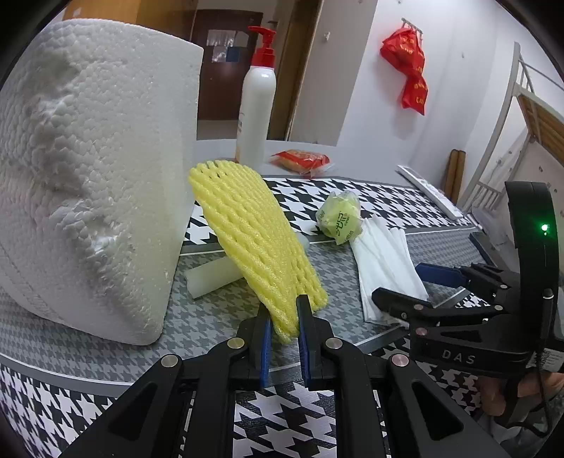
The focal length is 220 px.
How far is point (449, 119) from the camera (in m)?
1.226
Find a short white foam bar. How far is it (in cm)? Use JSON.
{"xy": [215, 277], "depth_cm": 14.9}
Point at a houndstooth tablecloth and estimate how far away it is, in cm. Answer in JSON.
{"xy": [289, 419], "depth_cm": 9.6}
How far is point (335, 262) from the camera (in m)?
0.194
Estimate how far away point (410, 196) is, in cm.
35.4
